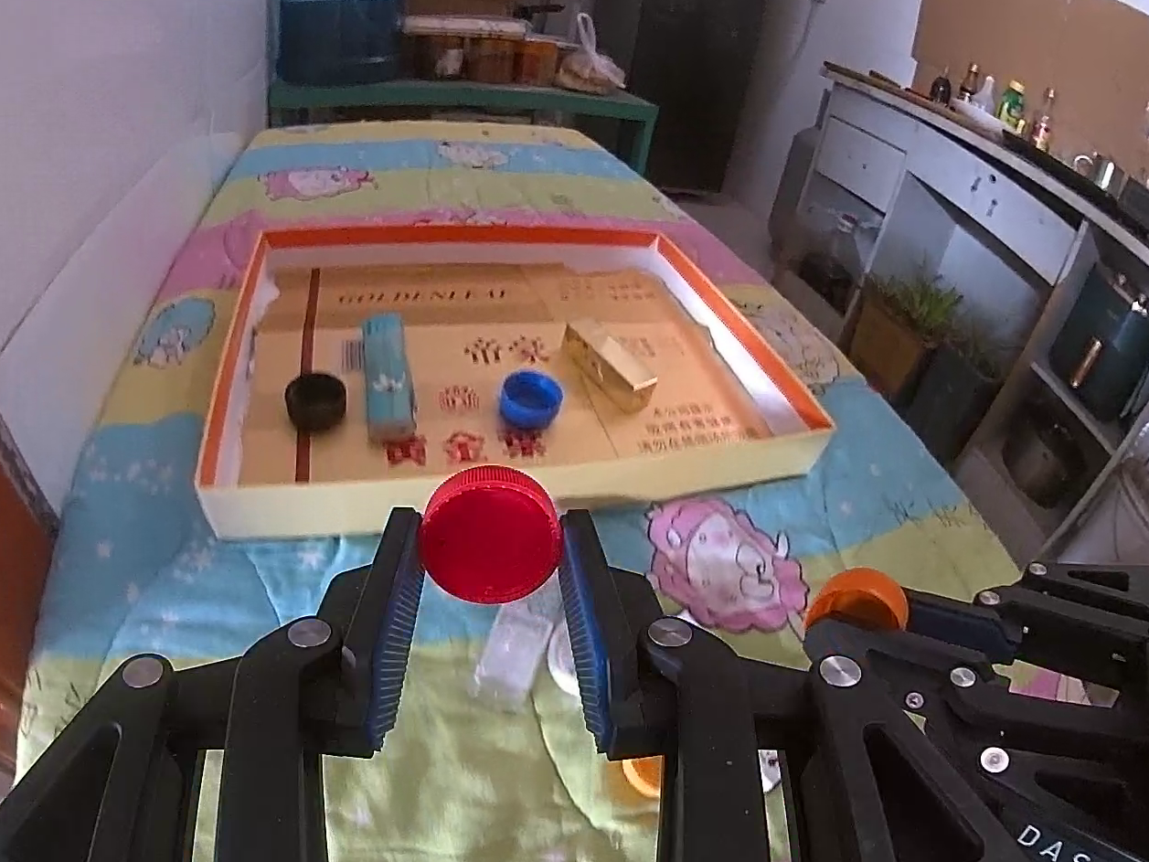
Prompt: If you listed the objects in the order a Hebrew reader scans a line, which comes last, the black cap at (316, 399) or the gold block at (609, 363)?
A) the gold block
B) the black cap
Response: B

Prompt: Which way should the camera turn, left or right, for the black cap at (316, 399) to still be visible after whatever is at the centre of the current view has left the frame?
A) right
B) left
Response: B

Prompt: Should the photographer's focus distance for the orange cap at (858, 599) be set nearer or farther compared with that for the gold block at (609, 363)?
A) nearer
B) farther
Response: A

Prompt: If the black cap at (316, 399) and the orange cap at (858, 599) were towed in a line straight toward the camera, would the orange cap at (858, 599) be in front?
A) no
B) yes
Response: B

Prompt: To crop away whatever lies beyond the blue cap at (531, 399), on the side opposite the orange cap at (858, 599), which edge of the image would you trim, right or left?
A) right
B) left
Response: B

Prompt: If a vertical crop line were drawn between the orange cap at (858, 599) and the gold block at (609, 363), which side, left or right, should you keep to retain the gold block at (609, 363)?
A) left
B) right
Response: A

